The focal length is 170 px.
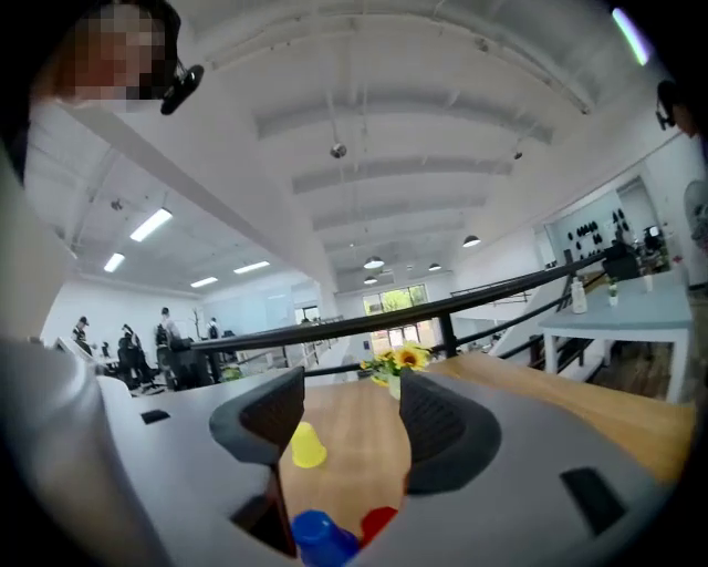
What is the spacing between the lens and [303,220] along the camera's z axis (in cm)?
378.9

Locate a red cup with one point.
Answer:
(378, 522)

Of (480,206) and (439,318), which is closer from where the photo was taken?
(439,318)

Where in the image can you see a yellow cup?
(306, 446)

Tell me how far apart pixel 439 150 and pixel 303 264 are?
370.3 centimetres

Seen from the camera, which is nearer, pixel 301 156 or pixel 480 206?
pixel 301 156

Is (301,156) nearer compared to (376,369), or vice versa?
(376,369)

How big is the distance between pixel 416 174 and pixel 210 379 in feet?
14.92

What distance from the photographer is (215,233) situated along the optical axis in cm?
331.5

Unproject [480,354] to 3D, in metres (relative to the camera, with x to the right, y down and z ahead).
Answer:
(0.538, 0.277, 0.575)

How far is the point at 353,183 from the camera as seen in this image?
331.4 cm

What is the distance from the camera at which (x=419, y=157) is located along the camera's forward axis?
2.82 m

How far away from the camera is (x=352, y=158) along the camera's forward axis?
2.71 m

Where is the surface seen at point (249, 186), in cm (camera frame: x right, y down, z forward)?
(-120.0, -119.6, 160.0)

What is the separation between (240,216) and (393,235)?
4.85 meters

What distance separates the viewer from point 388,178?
3.32m

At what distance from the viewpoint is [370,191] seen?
3602 millimetres

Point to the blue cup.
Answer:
[322,539]

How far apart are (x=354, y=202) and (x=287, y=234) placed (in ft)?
6.80

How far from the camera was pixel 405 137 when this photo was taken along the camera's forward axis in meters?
2.32
